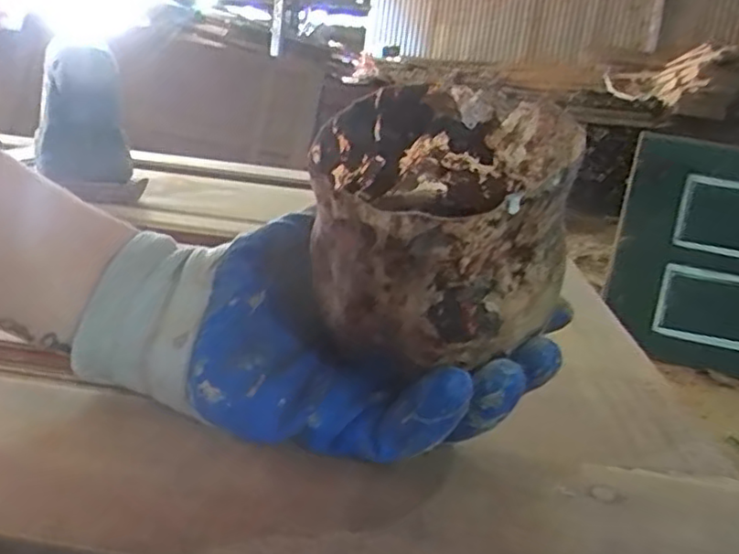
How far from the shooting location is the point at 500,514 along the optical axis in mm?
224

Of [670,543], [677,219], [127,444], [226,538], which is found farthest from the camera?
[677,219]

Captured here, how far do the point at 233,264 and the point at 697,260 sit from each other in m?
2.462

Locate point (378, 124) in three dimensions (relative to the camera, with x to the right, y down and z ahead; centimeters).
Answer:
(0.3, -5.7, 24.7)

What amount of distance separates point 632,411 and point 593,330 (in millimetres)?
109

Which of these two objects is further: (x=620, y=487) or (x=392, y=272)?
(x=620, y=487)

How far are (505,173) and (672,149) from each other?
2244mm

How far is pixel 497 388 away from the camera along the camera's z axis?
21.7cm

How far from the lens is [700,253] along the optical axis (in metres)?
2.373

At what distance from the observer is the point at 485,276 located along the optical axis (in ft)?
0.688

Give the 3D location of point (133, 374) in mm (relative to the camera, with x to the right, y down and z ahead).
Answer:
(-92, 38, 257)

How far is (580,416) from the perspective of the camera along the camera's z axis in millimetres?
304

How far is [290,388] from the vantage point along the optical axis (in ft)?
0.811

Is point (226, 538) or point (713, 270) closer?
point (226, 538)

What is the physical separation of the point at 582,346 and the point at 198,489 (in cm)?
24.8

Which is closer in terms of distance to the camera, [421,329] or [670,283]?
[421,329]

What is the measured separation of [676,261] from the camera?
2411mm

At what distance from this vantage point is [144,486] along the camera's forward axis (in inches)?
8.56

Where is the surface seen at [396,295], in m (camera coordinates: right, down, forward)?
(0.009, 0.006, 0.210)

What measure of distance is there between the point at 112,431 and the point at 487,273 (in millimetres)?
154

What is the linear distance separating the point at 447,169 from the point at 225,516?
0.159 meters

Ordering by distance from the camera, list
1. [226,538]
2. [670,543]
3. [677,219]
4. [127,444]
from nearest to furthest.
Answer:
[226,538] < [670,543] < [127,444] < [677,219]

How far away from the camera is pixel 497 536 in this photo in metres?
0.212
